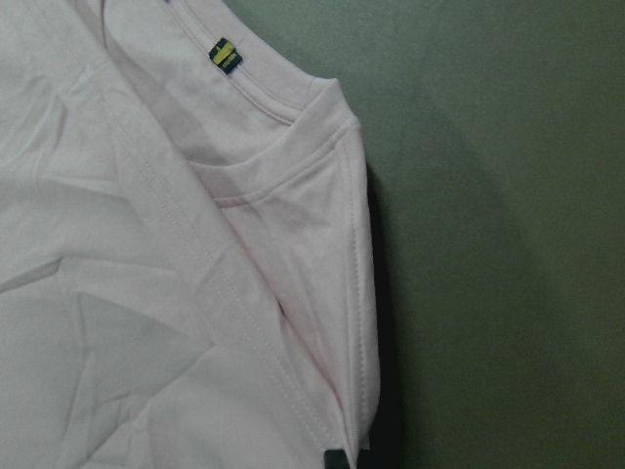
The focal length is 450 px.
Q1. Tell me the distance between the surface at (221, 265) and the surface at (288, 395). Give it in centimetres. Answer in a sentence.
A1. Between the surface at (221, 265) and the surface at (288, 395), the distance is 7 cm.

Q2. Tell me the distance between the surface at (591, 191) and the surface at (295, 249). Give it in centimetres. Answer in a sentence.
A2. Between the surface at (591, 191) and the surface at (295, 249), the distance is 13 cm.

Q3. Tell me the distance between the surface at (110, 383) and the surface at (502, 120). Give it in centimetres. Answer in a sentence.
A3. Between the surface at (110, 383) and the surface at (502, 120), the distance is 23 cm.

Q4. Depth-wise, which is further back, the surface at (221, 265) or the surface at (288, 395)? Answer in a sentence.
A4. Between the surface at (221, 265) and the surface at (288, 395), the one lying at greater depth is the surface at (221, 265).

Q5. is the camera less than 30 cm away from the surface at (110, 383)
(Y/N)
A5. Y

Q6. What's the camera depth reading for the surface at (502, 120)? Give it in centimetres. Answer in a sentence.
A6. The camera depth at the surface at (502, 120) is 20 cm.

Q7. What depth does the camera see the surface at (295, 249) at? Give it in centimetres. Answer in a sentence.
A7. The surface at (295, 249) sits 20 cm from the camera.

